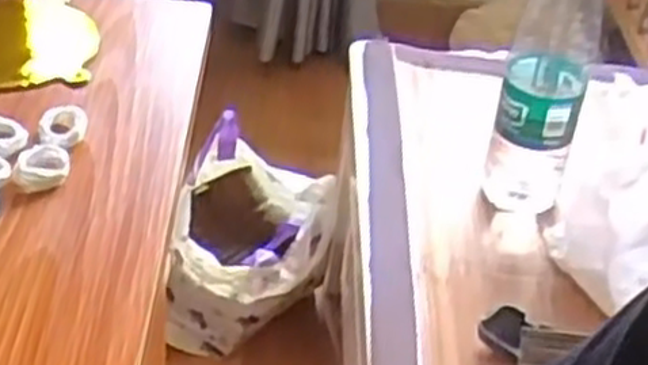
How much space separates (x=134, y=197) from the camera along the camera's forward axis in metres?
0.533

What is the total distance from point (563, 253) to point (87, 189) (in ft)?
2.056

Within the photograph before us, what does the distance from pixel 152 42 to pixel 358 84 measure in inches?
27.28

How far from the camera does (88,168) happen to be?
0.533 metres

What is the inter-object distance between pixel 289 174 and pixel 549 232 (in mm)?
489

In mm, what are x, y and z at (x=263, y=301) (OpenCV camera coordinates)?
(-86, 167, 1347)

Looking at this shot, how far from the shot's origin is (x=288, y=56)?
2.226 meters

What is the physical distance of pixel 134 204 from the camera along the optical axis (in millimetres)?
531

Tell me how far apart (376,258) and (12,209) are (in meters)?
0.835

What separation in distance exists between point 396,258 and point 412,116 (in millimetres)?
208

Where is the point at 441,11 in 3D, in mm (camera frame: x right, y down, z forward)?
(271, -399, 2252)

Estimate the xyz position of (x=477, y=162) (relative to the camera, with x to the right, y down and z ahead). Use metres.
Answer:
(0.227, -0.031, 1.445)

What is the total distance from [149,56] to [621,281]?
500 millimetres

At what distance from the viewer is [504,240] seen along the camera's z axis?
3.584 feet

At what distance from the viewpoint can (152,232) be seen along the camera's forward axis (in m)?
0.523

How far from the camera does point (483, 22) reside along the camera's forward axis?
1.905m

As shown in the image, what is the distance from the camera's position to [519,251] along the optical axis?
43.16 inches

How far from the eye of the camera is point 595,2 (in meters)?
0.957
